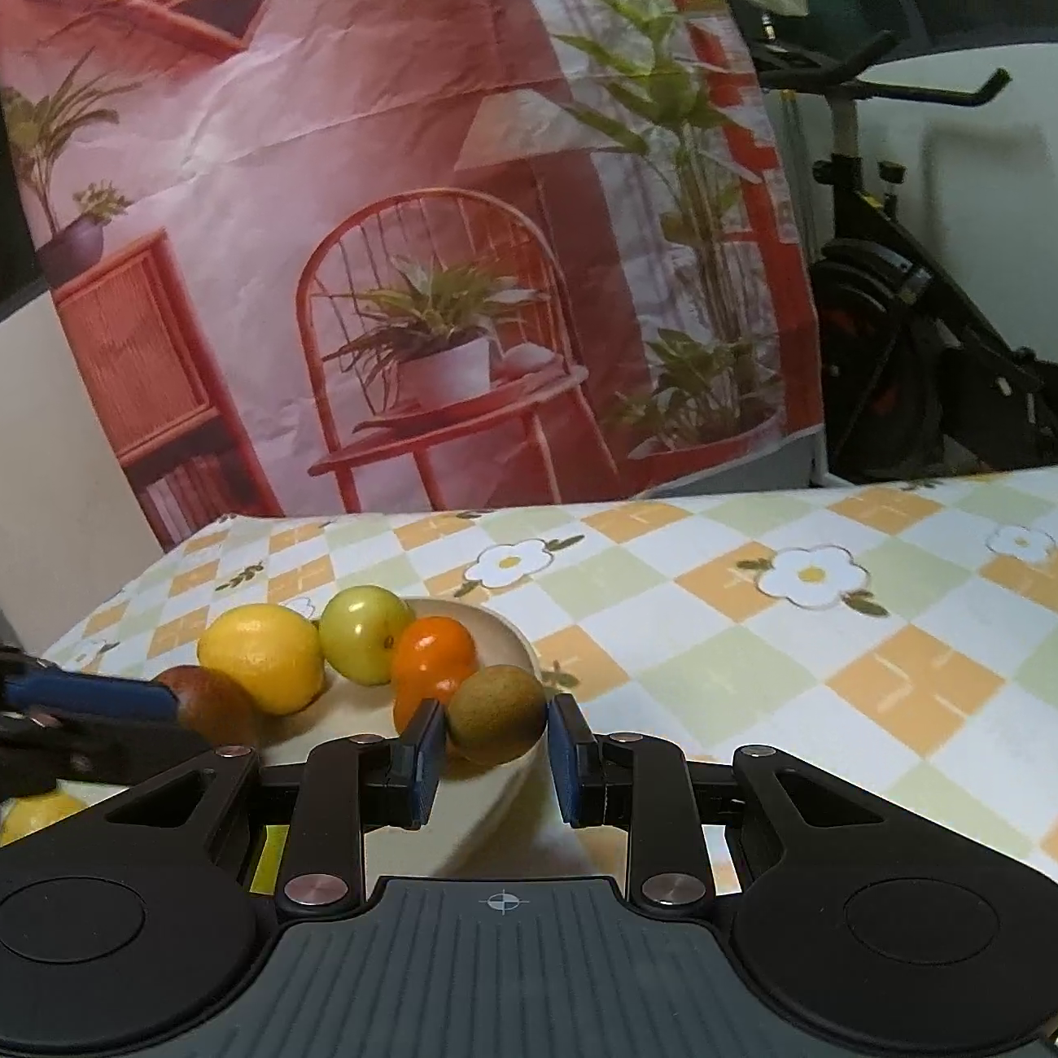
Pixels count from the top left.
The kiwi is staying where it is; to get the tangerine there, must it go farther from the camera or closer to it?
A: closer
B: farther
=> A
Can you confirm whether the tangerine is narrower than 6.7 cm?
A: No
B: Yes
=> B
